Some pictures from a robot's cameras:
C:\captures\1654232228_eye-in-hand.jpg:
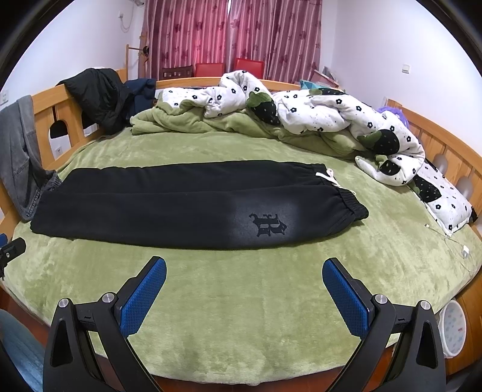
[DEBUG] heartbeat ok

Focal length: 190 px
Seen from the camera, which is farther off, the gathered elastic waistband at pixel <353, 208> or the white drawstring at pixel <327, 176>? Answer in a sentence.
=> The white drawstring sits farther back.
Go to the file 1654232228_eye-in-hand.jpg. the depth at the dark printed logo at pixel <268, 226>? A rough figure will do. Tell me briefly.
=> Looks like 36 cm.
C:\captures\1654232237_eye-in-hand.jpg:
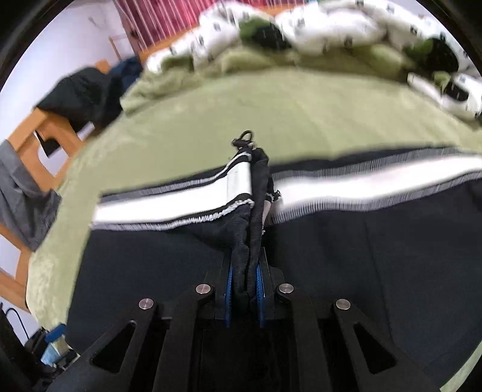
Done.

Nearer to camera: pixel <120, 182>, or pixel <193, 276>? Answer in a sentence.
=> The nearer one is pixel <193, 276>.
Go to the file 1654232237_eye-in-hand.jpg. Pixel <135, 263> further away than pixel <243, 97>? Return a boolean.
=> False
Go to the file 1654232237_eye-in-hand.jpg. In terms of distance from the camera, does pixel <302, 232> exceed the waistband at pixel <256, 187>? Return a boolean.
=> True
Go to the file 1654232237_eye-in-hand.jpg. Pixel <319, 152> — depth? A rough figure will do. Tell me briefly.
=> Approximately 22 cm.
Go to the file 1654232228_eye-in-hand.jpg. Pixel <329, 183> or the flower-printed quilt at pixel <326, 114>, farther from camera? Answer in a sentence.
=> I'd go with the flower-printed quilt at pixel <326, 114>.
